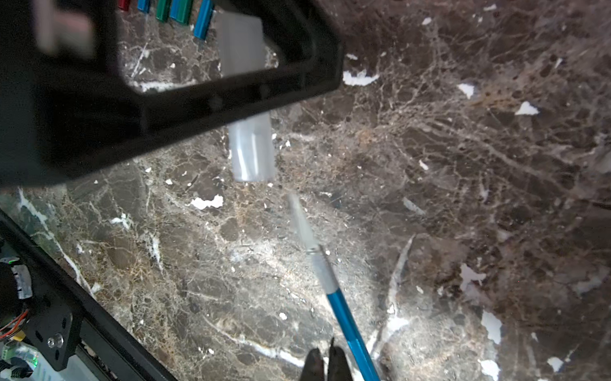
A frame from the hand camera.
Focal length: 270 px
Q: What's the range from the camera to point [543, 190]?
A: 12.1 cm
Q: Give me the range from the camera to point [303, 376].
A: 7.7 cm
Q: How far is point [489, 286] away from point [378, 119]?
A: 10.0 cm
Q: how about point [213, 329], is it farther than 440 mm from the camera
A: No
